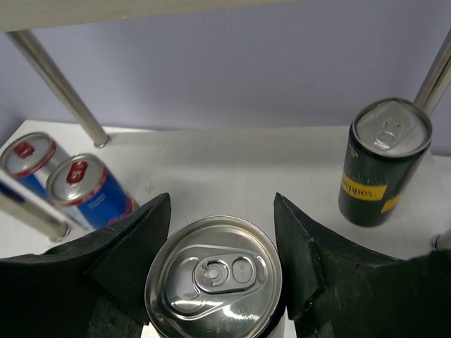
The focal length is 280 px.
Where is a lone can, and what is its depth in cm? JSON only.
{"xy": [384, 165], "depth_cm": 20.2}
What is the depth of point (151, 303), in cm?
9.2
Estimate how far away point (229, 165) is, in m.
0.38
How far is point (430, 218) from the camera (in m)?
0.30
